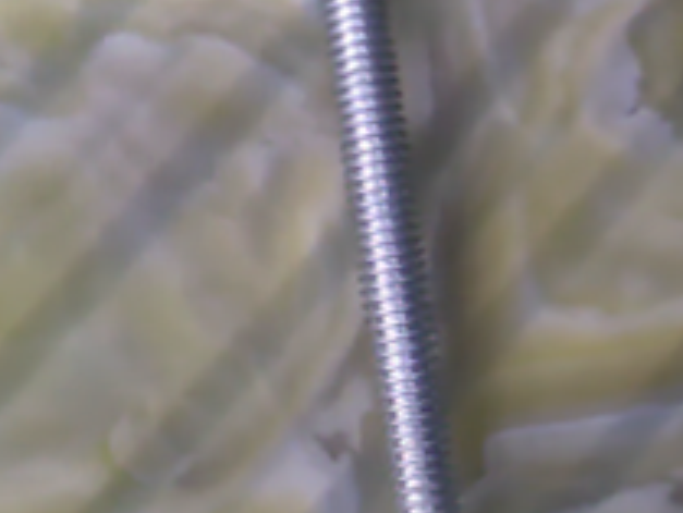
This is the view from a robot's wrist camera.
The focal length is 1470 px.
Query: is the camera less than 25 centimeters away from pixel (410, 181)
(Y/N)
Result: N.
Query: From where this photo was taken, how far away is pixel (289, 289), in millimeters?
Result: 348 millimeters or so.
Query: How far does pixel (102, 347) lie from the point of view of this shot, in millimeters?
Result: It's 353 millimeters away.
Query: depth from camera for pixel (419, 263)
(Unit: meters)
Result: Around 0.326 meters.
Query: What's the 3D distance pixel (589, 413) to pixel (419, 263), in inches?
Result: 2.1 inches or so.
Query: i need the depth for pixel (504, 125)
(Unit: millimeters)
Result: 345 millimeters.
